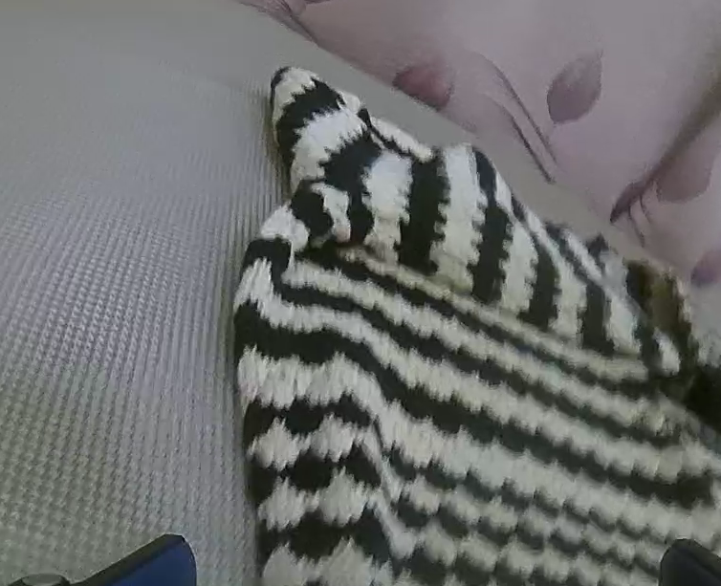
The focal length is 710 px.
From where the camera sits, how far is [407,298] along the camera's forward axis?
0.31 metres

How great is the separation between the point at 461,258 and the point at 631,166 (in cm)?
51.3

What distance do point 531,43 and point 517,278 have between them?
0.41 meters

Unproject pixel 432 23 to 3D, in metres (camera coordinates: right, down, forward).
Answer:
(0.064, -0.260, 0.653)

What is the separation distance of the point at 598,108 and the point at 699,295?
0.29 meters

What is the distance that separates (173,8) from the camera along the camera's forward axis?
0.51 meters

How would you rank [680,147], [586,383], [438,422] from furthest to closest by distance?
[680,147], [586,383], [438,422]

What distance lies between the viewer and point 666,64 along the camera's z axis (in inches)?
27.46

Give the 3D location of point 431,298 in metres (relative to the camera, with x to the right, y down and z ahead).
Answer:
(0.032, 0.002, 0.323)

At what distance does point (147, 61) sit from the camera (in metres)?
0.39

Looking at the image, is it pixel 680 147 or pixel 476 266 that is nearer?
pixel 476 266

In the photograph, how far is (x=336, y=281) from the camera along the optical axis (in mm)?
284

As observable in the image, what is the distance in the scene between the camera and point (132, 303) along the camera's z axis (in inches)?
8.77

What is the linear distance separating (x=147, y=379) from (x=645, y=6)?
666 millimetres

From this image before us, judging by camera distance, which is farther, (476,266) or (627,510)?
(476,266)

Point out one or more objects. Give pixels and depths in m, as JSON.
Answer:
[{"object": "small black-and-white striped knitted garment", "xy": [469, 444], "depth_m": 0.250}]

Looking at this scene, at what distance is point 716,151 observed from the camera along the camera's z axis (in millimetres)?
724

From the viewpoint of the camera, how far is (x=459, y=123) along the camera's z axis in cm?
73.1
